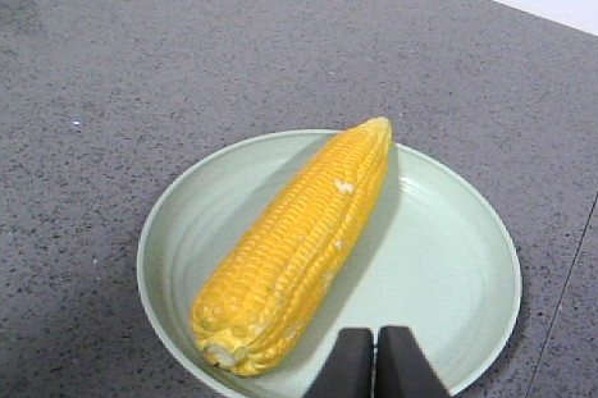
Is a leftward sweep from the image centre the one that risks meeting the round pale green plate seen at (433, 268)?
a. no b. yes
a.
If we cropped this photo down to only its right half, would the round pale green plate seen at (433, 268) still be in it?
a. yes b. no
a.
